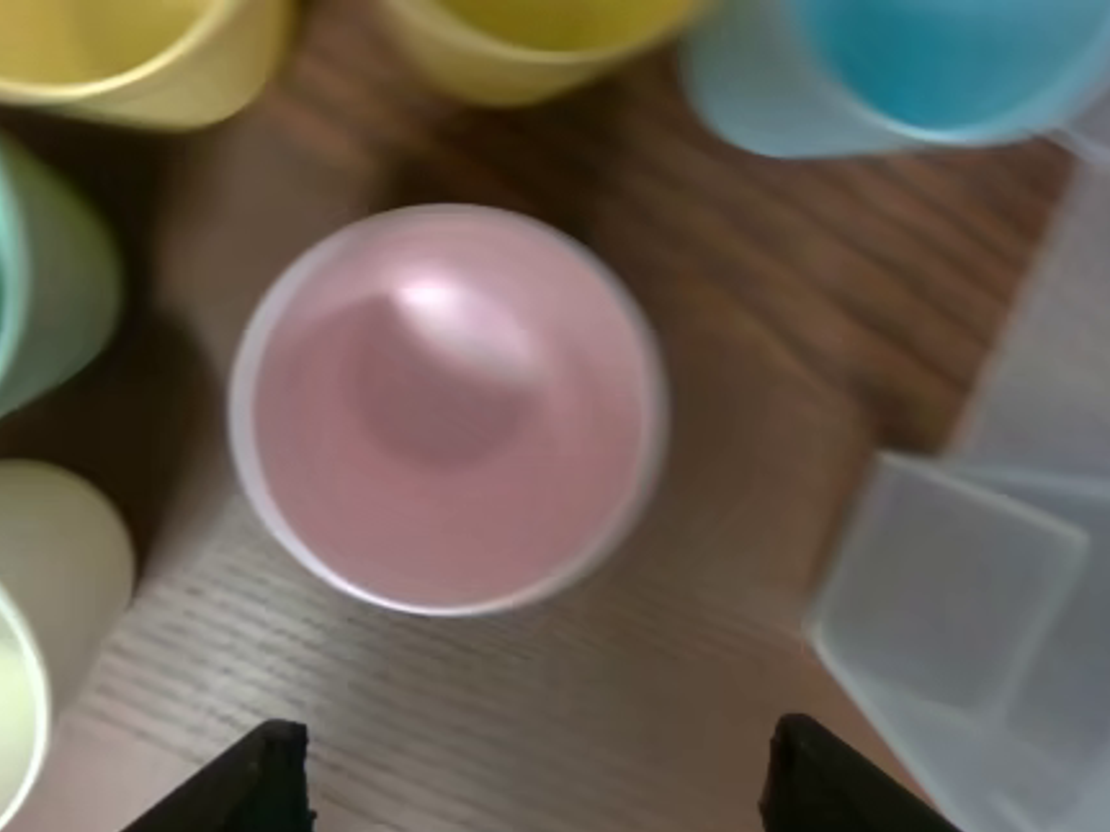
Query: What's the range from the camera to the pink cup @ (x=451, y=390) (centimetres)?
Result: roughly 23.8 centimetres
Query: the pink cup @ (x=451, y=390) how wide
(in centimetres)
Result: roughly 8.0 centimetres
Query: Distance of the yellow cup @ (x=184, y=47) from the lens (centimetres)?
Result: roughly 14.0 centimetres
